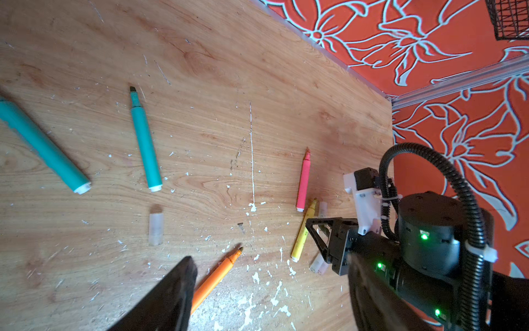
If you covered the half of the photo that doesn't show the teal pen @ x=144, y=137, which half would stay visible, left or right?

left

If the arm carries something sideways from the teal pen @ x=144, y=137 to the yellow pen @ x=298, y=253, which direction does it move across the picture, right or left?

right

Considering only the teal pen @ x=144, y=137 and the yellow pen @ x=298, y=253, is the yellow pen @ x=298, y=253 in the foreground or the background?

the background

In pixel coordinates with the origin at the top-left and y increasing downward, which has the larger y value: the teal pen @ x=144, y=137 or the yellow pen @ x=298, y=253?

the yellow pen

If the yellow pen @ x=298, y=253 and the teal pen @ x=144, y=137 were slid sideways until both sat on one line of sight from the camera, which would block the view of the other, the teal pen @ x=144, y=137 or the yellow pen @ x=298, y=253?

the teal pen

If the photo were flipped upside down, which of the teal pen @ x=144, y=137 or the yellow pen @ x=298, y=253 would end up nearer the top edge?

the yellow pen

